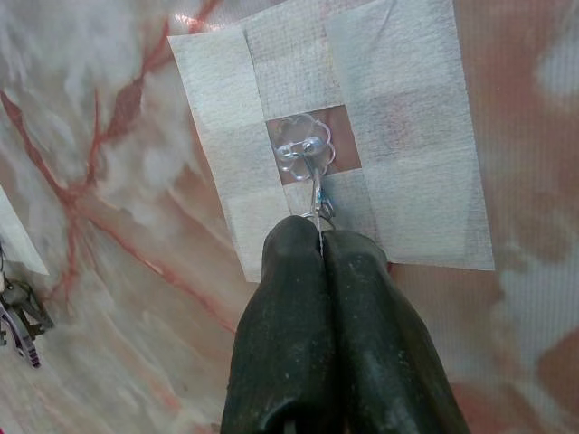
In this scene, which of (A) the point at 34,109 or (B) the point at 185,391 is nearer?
(A) the point at 34,109

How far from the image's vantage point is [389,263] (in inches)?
5.22

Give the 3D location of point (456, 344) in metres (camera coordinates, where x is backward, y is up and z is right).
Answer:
(-0.134, -0.047, 0.061)

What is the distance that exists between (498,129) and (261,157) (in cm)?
8.0

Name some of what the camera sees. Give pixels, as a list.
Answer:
- clear plastic hook (304, 150)
- thin metal key ring (317, 203)

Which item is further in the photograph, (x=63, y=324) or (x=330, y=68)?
(x=63, y=324)

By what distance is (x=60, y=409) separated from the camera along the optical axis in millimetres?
412

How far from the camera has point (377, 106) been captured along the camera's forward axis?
4.46 inches

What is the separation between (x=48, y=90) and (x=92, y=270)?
4.58 inches

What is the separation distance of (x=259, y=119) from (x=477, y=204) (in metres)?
0.080

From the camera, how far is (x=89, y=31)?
0.534ft

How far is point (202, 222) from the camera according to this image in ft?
0.572

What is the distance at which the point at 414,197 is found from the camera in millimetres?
119

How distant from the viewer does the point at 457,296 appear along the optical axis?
0.126 meters

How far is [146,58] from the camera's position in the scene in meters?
0.152

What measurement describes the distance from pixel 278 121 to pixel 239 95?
1.9 cm

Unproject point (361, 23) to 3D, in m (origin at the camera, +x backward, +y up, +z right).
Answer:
(-0.106, 0.056, 0.021)

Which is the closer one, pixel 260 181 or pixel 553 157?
pixel 553 157
